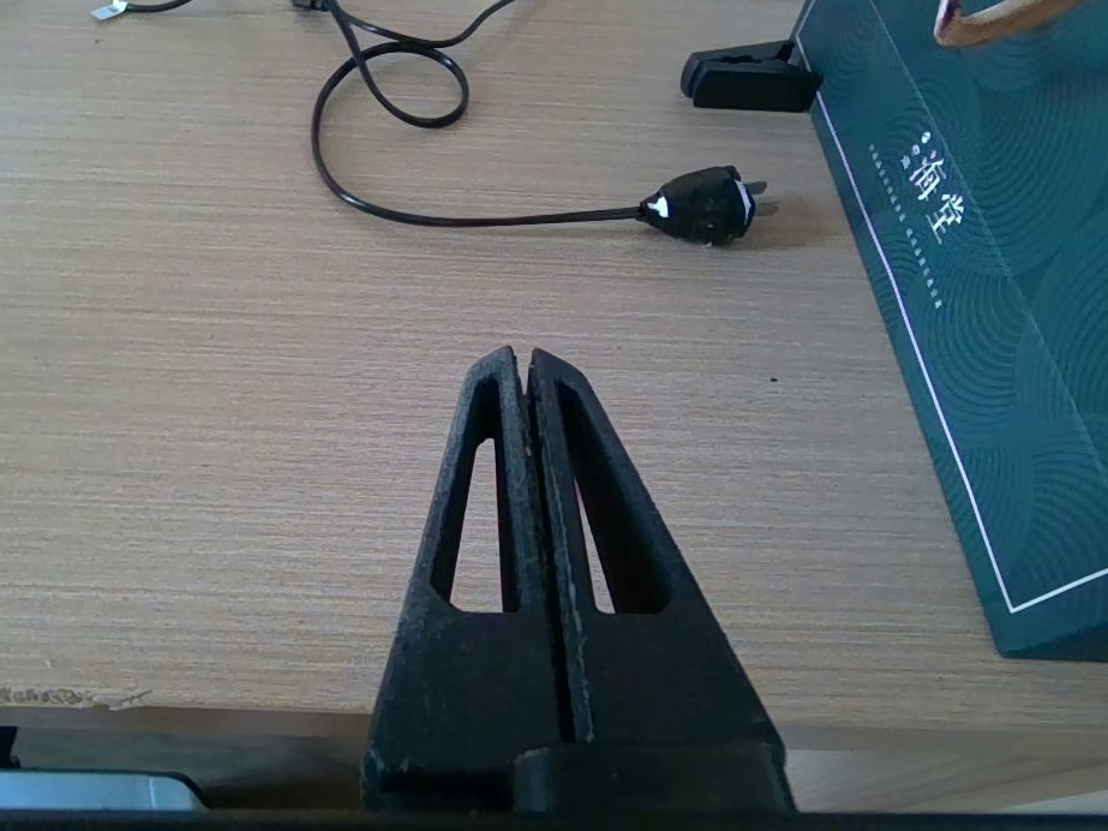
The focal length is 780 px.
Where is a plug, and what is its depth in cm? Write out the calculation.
Location: (702, 208)
Endpoints: (691, 172), (716, 245)
Size in the image = sqrt((716 - 691)**2 + (245 - 172)**2) = 77 px
True size ~ 3.3 cm
Depth = focal length * true size / size in the image = 780 * 3.3 / 77 = 33.4 cm
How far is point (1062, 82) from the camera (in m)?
0.245
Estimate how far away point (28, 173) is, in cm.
35.3
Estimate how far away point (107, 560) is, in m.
0.265
